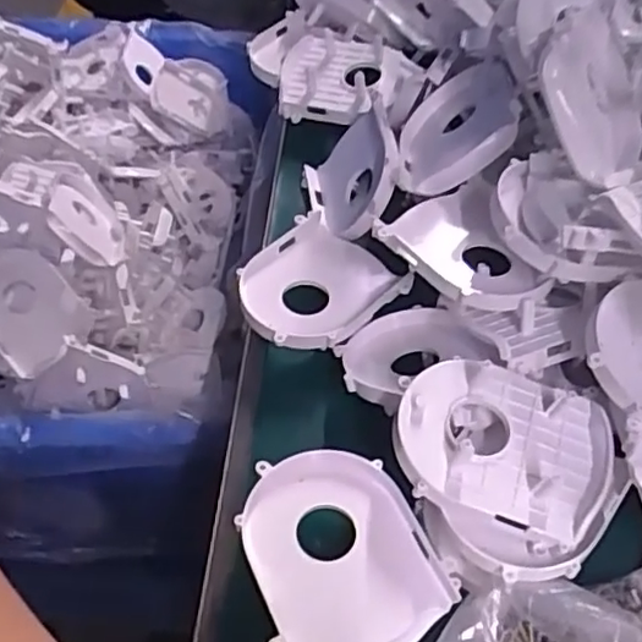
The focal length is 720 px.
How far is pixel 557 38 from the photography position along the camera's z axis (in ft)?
0.917

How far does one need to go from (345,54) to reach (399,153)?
11.2 centimetres

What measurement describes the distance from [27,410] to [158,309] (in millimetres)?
129

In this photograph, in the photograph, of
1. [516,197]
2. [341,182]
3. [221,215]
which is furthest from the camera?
[221,215]

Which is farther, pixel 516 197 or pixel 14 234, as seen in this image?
pixel 14 234

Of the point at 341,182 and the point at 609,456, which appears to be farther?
the point at 341,182

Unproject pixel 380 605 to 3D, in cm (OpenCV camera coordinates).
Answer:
(2.3, 10.7, 26.8)

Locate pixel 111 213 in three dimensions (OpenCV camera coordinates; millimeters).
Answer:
(-162, -83, 570)

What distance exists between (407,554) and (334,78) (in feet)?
0.977

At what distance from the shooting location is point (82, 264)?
0.550 metres

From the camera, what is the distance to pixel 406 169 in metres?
0.387

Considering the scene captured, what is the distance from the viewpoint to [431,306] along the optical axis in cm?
35.6

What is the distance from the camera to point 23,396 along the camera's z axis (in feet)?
1.695

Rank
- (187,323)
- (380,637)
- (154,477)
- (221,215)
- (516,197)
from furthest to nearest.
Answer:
(221,215) > (187,323) > (154,477) > (516,197) > (380,637)

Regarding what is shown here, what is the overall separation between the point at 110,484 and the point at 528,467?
326mm

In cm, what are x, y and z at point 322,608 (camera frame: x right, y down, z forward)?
(0.0, 10.8, 26.8)

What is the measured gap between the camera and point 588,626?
247 mm

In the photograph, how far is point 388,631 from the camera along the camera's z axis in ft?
0.858

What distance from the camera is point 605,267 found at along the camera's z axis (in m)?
0.296

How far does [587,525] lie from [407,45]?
13.17 inches

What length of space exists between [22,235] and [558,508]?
1.366 feet

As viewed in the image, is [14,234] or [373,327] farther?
[14,234]

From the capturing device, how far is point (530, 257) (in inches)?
11.73
